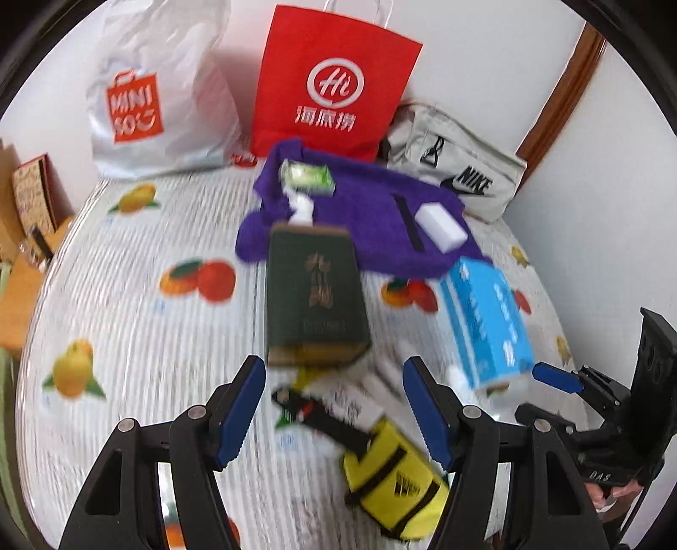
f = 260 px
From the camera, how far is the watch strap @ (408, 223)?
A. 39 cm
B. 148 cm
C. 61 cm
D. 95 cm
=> A
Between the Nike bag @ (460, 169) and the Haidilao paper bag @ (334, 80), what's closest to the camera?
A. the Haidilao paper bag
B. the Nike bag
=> A
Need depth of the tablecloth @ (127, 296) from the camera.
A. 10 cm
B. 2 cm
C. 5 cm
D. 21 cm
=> D
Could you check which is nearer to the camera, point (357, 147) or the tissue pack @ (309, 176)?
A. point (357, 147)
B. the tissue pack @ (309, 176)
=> B
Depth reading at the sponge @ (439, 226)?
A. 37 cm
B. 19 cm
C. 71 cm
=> A
